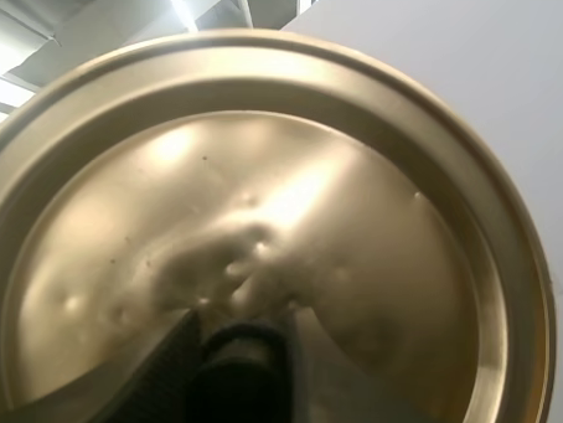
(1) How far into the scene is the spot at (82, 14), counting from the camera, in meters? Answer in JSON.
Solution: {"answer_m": 2.434}
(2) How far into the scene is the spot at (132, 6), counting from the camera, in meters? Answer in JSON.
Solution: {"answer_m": 2.602}
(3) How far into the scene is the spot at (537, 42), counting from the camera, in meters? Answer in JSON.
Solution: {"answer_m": 0.422}
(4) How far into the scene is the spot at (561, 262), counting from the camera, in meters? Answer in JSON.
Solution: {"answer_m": 0.425}
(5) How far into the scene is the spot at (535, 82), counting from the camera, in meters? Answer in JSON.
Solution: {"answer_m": 0.424}
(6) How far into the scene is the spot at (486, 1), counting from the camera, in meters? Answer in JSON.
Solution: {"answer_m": 0.422}
